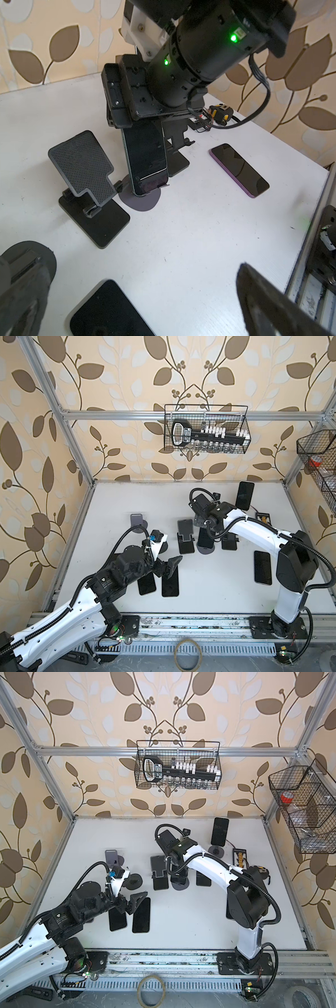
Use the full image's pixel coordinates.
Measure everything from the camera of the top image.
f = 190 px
Question: how much further forward from the jaw tips to the phone @ column 146, row 157
Answer in a sentence.
Answer: That'd be 21.3 cm.

Question: The phone @ column 146, row 157 sideways from the fingers: how far? Tell me briefly.
Answer: Best guess: 0.7 cm to the right.

